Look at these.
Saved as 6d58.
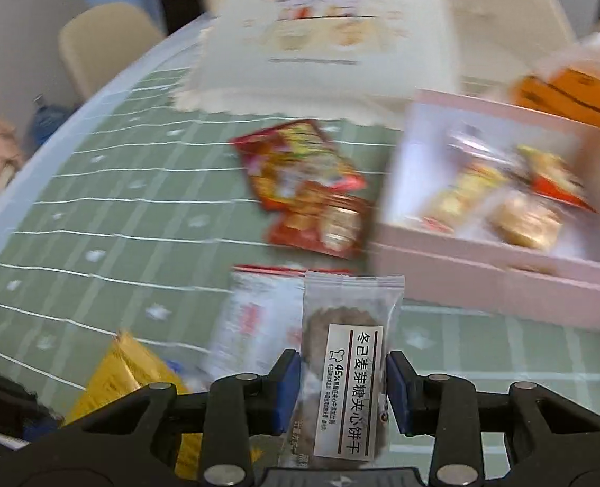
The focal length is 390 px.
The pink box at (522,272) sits 21.3 centimetres from the camera.
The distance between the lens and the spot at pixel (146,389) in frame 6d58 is 8.6 centimetres.
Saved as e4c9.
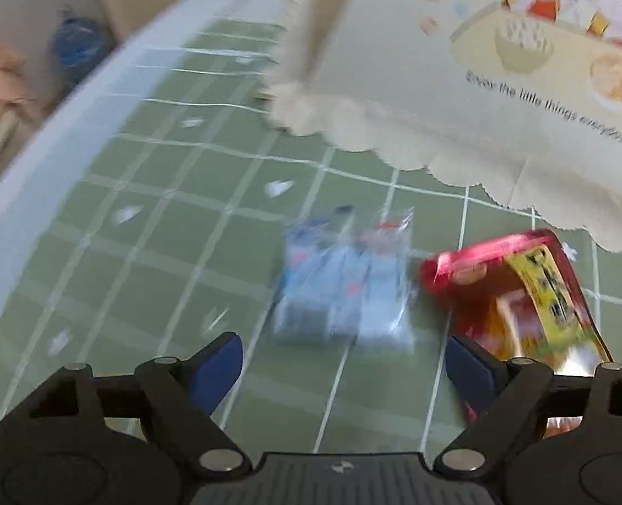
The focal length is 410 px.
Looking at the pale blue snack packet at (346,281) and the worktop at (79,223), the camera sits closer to the pale blue snack packet.
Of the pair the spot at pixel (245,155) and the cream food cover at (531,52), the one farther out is the spot at pixel (245,155).
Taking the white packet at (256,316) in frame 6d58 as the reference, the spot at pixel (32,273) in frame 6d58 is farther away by 8.0 centimetres.
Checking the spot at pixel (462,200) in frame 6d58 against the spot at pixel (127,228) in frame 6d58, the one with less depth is the spot at pixel (462,200) in frame 6d58.
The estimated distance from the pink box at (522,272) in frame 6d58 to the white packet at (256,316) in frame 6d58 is 17.2 centimetres.
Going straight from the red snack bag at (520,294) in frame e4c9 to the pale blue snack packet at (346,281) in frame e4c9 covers 9.4 centimetres.
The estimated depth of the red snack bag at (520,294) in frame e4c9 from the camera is 19.7 centimetres.
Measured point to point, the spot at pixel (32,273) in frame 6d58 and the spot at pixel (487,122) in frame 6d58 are 47.8 centimetres apart.
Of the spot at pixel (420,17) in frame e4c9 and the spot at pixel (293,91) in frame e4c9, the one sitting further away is the spot at pixel (293,91) in frame e4c9.
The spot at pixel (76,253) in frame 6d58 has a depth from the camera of 34.3 centimetres.
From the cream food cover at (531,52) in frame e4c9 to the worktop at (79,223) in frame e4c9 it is 33.6 centimetres.
